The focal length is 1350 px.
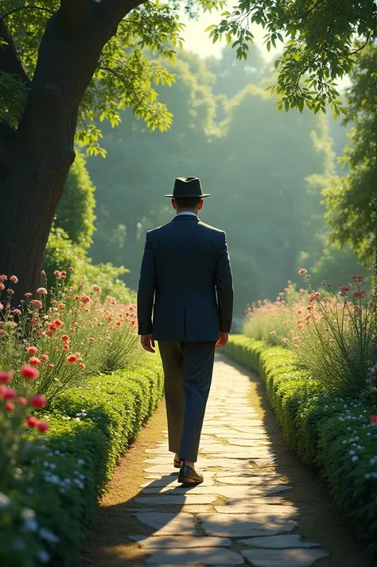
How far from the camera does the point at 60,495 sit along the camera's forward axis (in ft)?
19.4

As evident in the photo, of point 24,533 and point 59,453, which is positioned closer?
point 24,533

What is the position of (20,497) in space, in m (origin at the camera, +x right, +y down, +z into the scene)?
(-0.57, 0.73, 4.60)

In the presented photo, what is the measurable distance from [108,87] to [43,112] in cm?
551

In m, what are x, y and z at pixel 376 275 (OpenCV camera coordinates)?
(2.17, -0.10, 15.59)

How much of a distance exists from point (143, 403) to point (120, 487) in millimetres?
3993

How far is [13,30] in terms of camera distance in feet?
58.5

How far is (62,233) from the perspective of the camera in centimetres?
3019

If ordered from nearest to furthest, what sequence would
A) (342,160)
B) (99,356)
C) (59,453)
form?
(59,453), (99,356), (342,160)

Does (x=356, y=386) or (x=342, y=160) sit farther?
(x=342, y=160)

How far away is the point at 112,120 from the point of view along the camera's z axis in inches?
757

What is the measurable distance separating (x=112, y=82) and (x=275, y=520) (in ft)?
38.2

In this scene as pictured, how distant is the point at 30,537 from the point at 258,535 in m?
3.13

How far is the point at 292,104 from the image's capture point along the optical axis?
1581cm

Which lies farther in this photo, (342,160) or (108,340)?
(342,160)

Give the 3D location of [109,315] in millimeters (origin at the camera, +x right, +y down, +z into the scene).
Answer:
(-865, 352, 14766)

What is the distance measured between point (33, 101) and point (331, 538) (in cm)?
732

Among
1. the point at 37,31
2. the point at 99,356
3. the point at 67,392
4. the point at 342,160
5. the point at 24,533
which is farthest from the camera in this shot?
the point at 342,160

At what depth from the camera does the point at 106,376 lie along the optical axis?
14211 mm

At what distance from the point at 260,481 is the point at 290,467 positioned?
99 cm

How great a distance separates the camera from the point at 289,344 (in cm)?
1848

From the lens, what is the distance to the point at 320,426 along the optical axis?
31.4 ft

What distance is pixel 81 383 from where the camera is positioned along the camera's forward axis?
40.7 ft
